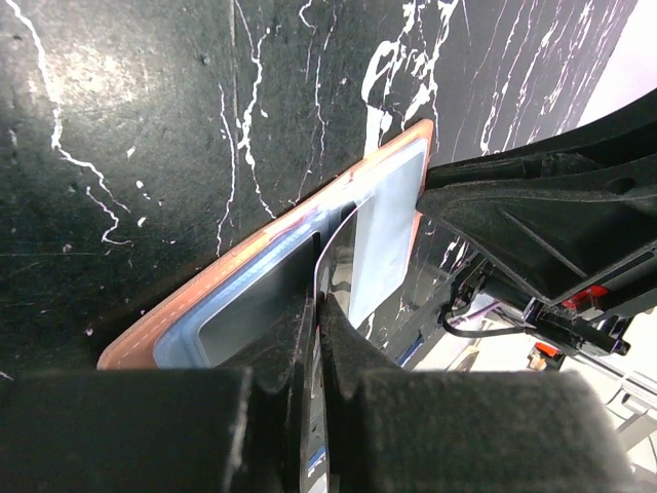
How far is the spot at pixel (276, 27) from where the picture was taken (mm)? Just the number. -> 95
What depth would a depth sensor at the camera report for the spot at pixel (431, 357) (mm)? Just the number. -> 515
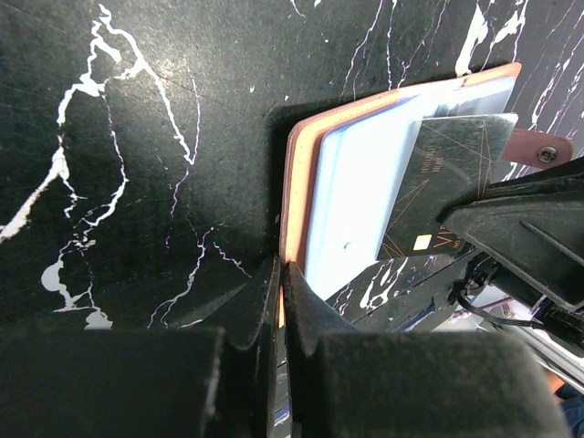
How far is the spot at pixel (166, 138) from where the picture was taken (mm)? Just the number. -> 92
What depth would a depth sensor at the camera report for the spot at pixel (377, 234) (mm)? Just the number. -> 185
